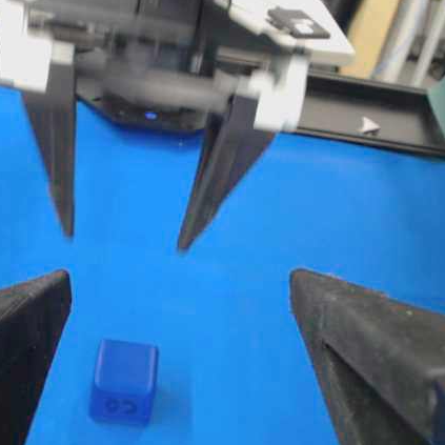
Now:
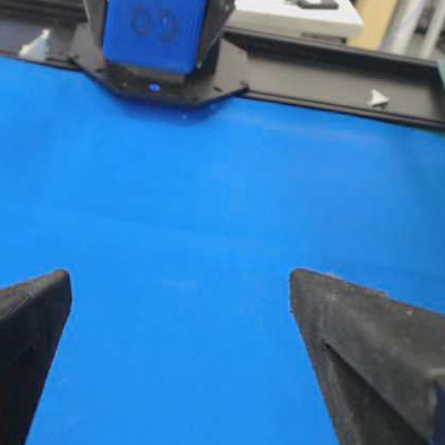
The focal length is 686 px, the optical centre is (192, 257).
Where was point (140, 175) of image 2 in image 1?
[137, 201]
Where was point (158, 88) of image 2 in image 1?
[154, 116]
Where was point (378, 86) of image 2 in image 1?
[369, 114]
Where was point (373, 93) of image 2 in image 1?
[365, 120]
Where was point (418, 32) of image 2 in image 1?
[410, 59]
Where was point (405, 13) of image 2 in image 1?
[397, 41]
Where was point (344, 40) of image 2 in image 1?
[336, 68]
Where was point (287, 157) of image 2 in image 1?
[281, 183]
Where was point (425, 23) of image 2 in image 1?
[417, 50]
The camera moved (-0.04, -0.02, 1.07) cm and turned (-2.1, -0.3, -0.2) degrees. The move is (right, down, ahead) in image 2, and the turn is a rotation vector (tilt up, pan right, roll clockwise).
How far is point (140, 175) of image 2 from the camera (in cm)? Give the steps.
In image 1: (137, 201)
Lens distortion: small
Corrected for the turn = (137, 201) rotated by (2.1, 0.3, 0.2) degrees = (141, 175)
Shift in x = 141 − 140 = 1 px, too small to triangulate
Estimated depth ≈ 62.2 cm
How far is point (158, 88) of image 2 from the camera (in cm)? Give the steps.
In image 1: (154, 116)
Lens distortion: small
Corrected for the turn = (154, 116) rotated by (2.1, 0.3, 0.2) degrees = (158, 89)
Shift in y = 89 − 88 = 1 px, too small to triangulate
Estimated depth ≈ 71.7 cm
